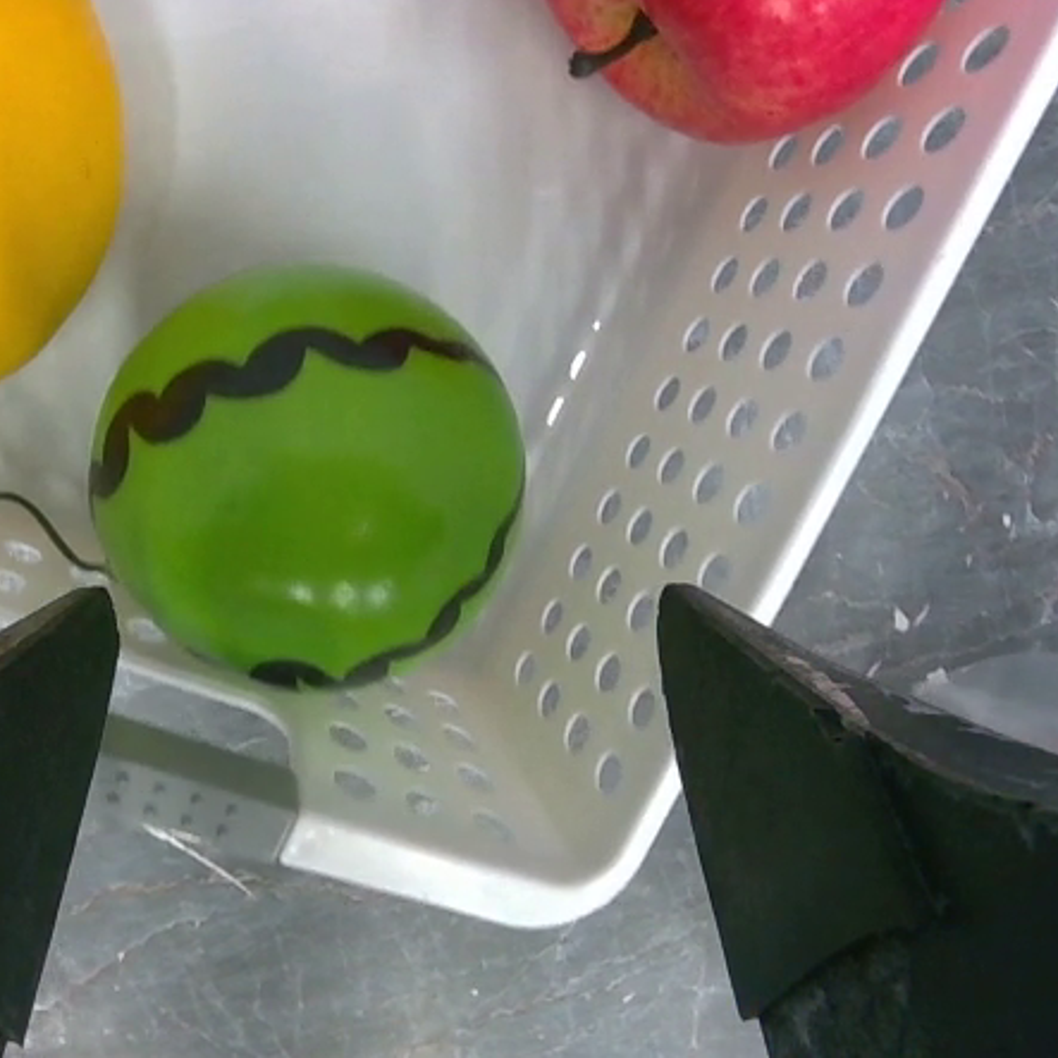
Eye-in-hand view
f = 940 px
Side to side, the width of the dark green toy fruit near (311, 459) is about 7.6 centimeters.
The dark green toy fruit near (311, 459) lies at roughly 14.8 centimeters from the camera.
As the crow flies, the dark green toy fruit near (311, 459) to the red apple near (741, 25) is 10.5 centimeters.
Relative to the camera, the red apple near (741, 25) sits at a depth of 15.9 centimeters.
